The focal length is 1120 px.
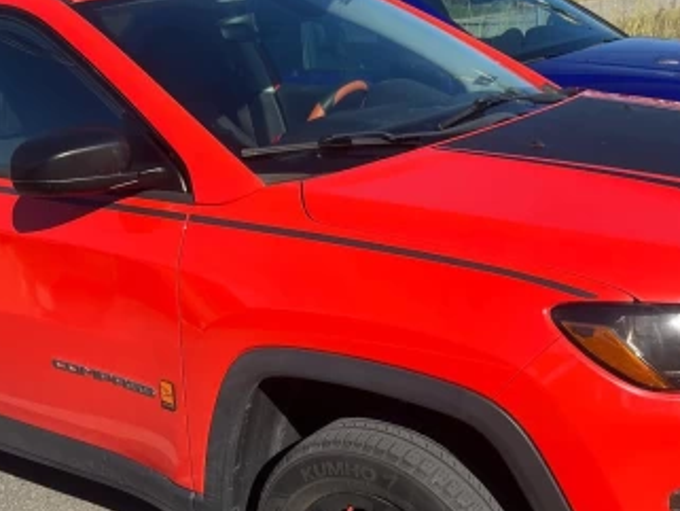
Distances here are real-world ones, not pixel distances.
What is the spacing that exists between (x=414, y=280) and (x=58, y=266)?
111 centimetres

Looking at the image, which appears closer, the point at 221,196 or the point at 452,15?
the point at 221,196

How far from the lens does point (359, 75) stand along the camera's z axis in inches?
135

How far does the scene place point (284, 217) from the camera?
2591 millimetres

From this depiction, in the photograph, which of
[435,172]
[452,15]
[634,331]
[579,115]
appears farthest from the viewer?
[452,15]

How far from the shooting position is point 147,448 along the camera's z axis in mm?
2981

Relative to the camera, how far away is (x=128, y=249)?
2.82m

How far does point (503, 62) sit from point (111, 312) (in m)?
1.74

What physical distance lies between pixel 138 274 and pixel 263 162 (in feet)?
1.39

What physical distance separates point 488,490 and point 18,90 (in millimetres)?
1819

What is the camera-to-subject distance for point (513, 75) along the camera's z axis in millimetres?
3773

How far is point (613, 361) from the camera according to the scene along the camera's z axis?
2.15 metres

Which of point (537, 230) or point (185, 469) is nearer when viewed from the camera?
point (537, 230)

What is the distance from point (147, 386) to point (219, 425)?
0.27 m

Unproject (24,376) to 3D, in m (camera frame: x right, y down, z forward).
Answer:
(-0.92, 0.35, 3.22)

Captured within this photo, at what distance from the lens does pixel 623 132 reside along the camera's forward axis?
118 inches

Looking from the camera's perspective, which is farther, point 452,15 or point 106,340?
point 452,15

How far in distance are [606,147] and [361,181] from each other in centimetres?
65

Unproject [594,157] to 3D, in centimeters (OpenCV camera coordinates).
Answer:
(62, -24, 273)

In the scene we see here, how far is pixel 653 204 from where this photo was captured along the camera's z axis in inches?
95.0

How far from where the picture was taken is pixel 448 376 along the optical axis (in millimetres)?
2287

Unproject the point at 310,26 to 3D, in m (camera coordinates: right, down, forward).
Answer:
(-0.10, -0.73, 3.61)

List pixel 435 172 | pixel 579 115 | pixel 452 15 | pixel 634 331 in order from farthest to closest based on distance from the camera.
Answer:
pixel 452 15, pixel 579 115, pixel 435 172, pixel 634 331
